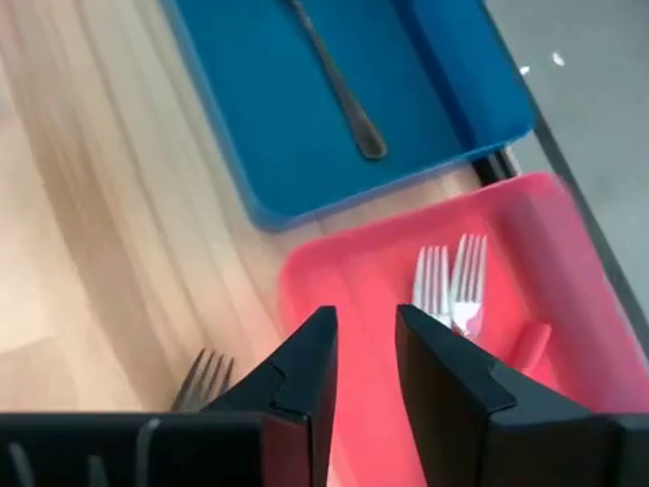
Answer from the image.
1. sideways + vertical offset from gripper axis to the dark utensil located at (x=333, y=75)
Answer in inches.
left 0.4 in; up 2.4 in
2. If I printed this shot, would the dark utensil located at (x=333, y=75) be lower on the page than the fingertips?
no
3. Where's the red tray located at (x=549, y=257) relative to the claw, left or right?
right
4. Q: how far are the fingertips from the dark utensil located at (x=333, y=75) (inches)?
9.7 in
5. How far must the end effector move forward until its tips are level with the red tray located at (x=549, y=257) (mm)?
170 mm
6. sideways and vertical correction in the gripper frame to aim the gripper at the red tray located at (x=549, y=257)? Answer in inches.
right 5.2 in; down 2.0 in
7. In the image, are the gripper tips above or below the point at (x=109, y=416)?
above
